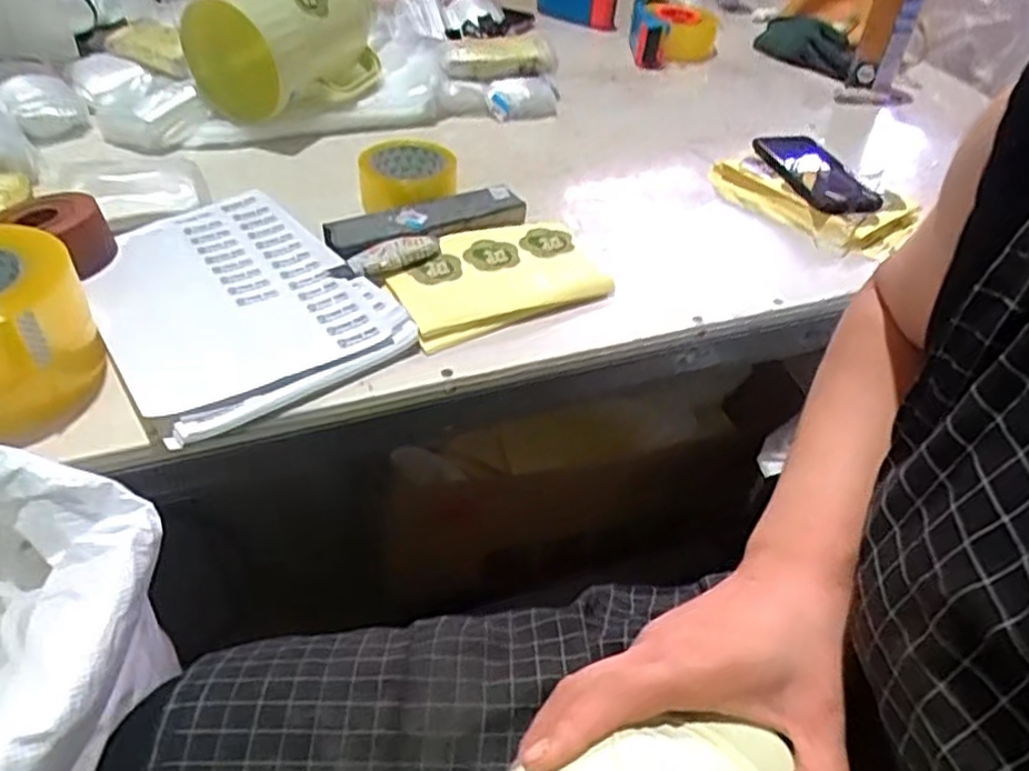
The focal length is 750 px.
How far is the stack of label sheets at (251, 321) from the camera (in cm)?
66.5
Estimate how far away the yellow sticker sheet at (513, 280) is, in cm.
70.8
